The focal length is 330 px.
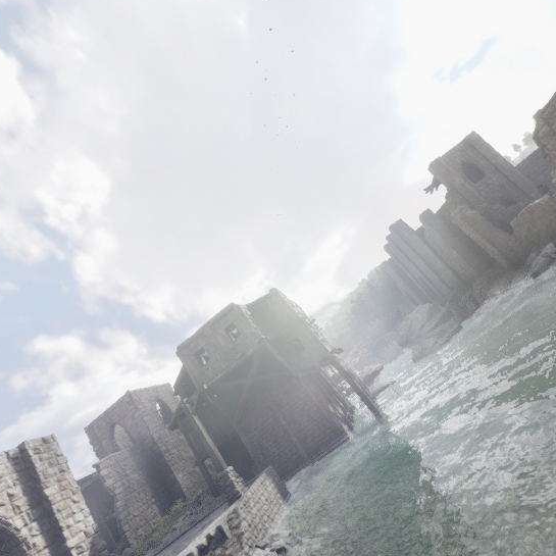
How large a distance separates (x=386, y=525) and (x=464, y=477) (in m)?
2.22

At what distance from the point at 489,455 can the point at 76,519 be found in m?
14.4

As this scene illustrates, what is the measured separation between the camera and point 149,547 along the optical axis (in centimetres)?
1794

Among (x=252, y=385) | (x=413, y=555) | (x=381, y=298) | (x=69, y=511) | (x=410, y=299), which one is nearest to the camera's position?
(x=413, y=555)

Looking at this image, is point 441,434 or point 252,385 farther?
point 252,385

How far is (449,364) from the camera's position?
62.8 feet

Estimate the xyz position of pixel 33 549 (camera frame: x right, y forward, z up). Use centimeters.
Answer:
(-813, 1082, -909)

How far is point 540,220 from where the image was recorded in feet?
72.6

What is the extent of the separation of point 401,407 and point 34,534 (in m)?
16.6

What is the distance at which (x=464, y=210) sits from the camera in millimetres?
29746

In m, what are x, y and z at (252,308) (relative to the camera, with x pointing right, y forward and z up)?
(-1.64, 21.89, -2.15)

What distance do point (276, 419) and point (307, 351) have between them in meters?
4.48

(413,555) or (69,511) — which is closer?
(413,555)

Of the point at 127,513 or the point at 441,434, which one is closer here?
the point at 441,434

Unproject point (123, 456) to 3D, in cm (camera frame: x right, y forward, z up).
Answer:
(-1255, 2667, -1475)

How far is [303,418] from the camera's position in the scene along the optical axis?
62.0ft

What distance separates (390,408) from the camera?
1900 cm

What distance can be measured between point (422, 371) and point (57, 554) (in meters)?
21.6

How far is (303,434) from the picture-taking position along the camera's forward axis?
18.7m

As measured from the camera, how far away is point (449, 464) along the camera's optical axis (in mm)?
8156

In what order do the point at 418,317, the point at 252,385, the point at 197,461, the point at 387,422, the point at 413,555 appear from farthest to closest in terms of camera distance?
the point at 418,317
the point at 197,461
the point at 252,385
the point at 387,422
the point at 413,555

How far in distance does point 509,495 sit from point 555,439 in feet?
5.71

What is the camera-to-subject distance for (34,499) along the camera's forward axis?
11948 millimetres
